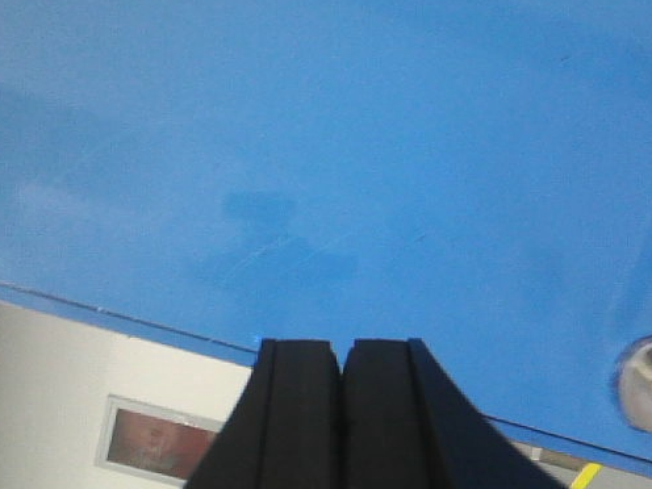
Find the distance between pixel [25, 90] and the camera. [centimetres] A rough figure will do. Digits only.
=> 28
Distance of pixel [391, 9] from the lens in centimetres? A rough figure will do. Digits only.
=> 28
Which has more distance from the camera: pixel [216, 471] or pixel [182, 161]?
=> pixel [182, 161]
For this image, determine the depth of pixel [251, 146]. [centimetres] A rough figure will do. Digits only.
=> 28
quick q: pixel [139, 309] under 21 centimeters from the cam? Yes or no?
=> No.
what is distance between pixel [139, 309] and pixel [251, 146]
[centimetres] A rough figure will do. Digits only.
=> 9
